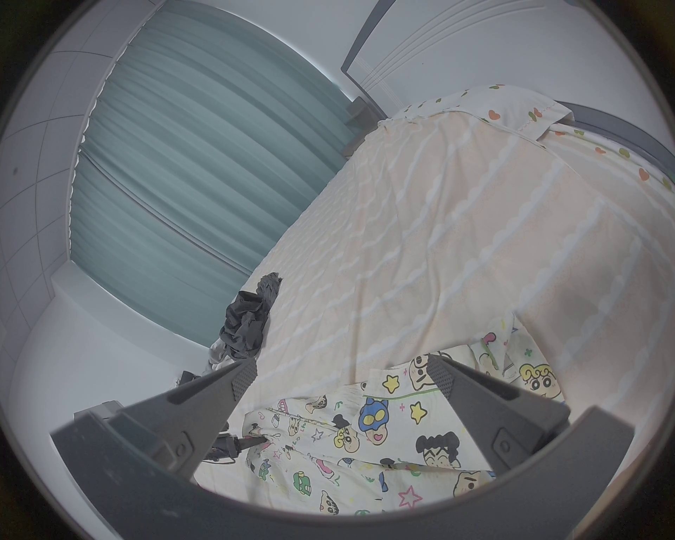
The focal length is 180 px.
> For this image, determine the depth of the point at (x=208, y=172). (in m)
1.155
> What's the z-distance of the point at (x=400, y=280) from the camera? (in m)
0.299
> The point at (x=441, y=407) vs the point at (x=348, y=184), which is nearer the lens?
point at (x=441, y=407)
> Does the camera see the point at (x=231, y=310) from a shorter distance than the point at (x=487, y=328)?
No.
> What distance separates the point at (x=232, y=347) from the camera? (in m)
0.566
> How far is it from the point at (x=231, y=310) over to the point at (x=208, y=172)? (in m)
1.223
